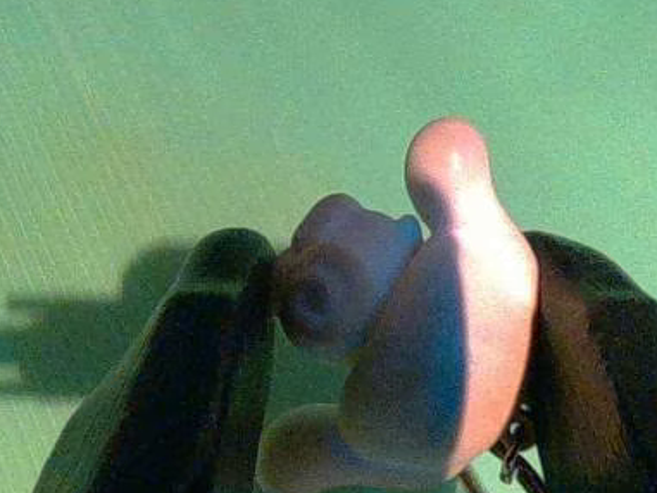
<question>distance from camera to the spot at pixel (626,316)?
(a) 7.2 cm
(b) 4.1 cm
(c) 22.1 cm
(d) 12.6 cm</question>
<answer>(a)</answer>
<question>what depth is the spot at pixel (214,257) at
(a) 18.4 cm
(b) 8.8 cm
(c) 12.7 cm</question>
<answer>(b)</answer>
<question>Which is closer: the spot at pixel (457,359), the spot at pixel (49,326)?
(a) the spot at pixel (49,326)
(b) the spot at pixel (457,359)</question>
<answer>(b)</answer>
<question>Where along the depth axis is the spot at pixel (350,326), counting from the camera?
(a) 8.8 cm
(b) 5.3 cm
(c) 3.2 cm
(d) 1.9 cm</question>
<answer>(a)</answer>
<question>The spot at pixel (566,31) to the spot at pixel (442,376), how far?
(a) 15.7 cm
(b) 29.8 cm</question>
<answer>(a)</answer>
